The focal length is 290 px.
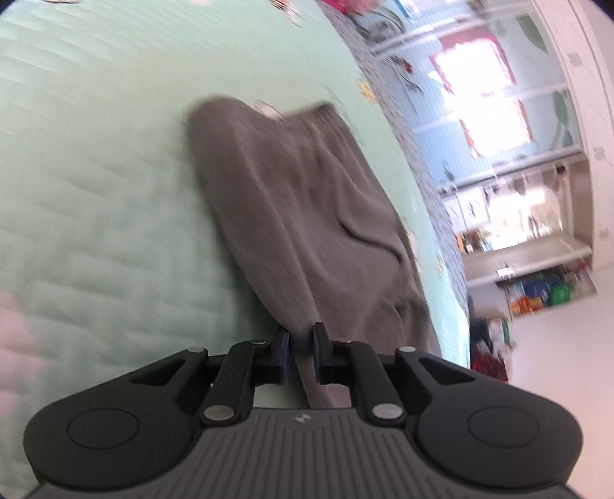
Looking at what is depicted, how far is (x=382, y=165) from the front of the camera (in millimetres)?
517

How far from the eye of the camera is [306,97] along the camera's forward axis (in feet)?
1.034

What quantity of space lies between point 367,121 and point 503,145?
2085 mm

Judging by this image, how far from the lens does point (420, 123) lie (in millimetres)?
1975

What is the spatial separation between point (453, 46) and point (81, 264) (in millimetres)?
2465

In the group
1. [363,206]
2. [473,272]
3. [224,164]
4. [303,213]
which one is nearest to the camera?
[224,164]

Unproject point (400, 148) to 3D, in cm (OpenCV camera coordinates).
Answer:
(28.2, -31.9, 73.7)

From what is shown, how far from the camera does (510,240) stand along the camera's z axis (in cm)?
272.3

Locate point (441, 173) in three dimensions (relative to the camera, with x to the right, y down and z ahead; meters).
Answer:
(1.206, -0.744, 2.165)

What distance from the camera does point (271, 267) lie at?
14.3 cm

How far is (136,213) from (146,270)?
29mm

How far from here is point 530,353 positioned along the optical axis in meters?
1.760

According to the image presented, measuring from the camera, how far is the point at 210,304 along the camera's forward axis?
0.147 metres

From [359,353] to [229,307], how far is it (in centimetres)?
8.9

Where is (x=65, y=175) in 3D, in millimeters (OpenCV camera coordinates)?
(-105, -38, 90)

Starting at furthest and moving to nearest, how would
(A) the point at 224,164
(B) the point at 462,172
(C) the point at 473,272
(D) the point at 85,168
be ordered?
(C) the point at 473,272
(B) the point at 462,172
(A) the point at 224,164
(D) the point at 85,168

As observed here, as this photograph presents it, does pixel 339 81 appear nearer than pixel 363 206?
No

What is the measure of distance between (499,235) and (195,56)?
137.30 inches

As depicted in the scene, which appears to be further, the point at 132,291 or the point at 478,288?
the point at 478,288

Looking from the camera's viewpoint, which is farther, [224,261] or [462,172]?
[462,172]

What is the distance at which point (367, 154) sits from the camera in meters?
0.455

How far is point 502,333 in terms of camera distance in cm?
195.7

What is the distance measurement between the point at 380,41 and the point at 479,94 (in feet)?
2.880
